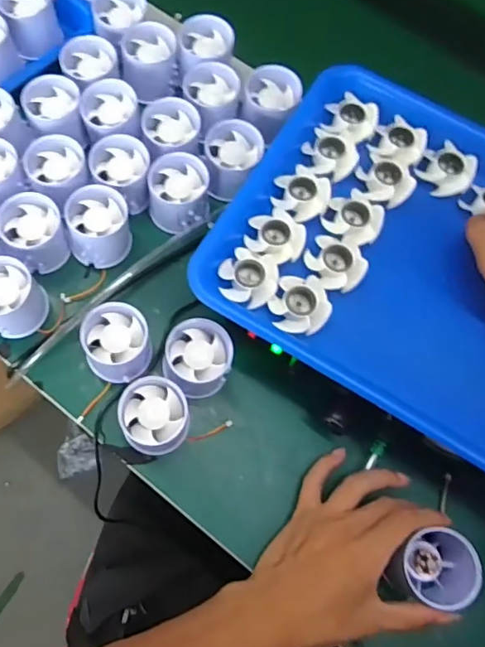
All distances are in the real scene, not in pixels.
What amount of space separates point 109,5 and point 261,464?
18.20 inches

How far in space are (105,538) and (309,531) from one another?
12.13 inches

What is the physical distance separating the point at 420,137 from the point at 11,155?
1.155 feet

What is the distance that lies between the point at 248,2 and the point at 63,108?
542mm

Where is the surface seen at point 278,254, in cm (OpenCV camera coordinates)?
(2.5, -5.2, 39.6)

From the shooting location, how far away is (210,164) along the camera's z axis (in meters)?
0.460

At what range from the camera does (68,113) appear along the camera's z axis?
45.8cm

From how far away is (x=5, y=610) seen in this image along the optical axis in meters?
0.987

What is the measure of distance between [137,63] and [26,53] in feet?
0.397

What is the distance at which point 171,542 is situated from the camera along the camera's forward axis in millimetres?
512

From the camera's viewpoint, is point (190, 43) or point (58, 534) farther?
point (58, 534)

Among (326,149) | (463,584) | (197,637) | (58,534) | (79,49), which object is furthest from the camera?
(58,534)

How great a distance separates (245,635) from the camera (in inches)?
13.86

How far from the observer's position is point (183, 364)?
1.322ft

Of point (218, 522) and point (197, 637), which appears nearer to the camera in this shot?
point (197, 637)

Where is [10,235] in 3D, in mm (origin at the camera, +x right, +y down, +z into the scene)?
(-198, -75, 416)

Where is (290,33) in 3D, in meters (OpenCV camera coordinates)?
(0.072, -0.457, 0.827)

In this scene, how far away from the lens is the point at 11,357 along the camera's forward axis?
0.421 m

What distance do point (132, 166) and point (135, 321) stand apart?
147 mm

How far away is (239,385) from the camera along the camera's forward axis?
1.465 feet

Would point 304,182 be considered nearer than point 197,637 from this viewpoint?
No

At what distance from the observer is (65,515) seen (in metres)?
1.060

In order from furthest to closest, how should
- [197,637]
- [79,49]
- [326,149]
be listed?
[79,49] → [326,149] → [197,637]
